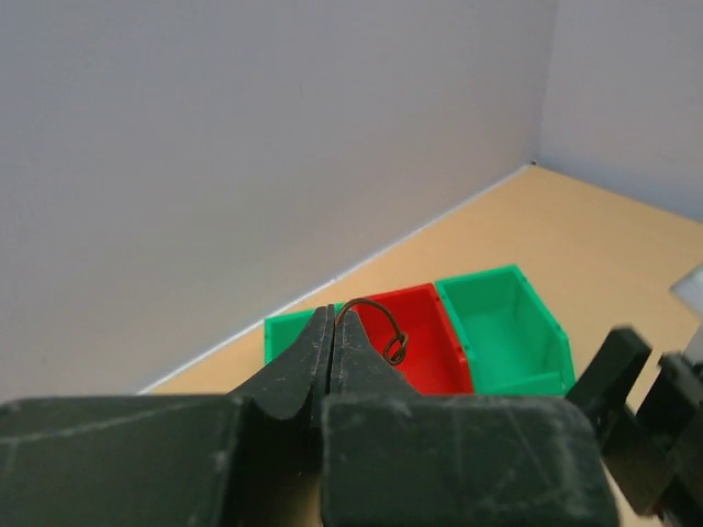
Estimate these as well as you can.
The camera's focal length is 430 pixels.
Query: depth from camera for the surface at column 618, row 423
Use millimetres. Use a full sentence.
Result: The distance between the lens and the surface at column 618, row 423 is 248 millimetres.
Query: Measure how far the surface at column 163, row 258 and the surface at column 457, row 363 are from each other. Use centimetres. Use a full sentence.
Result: The 3D distance between the surface at column 163, row 258 and the surface at column 457, row 363 comes to 39.5 centimetres.
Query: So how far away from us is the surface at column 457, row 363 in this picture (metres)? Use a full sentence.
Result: From where the picture was taken, the surface at column 457, row 363 is about 0.505 metres away.
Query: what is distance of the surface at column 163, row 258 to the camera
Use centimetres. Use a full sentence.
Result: The distance from the camera to the surface at column 163, row 258 is 55.8 centimetres.
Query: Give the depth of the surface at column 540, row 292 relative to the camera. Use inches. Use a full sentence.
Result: From the lens, the surface at column 540, row 292 is about 26.0 inches away.
